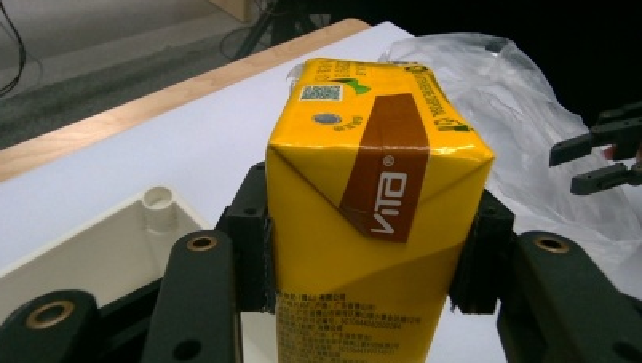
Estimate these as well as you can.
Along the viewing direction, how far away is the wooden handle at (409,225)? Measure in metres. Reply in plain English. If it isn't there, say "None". None
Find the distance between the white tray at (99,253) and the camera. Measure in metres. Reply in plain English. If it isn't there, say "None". Roughly 0.198 m from the viewpoint.
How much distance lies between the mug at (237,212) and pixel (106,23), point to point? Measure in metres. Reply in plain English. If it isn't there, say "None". None
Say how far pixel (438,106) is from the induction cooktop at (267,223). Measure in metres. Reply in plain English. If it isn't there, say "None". None
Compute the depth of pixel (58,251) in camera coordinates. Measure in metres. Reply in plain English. 0.176 m.
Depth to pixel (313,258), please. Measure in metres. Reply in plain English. Close to 0.078 m.
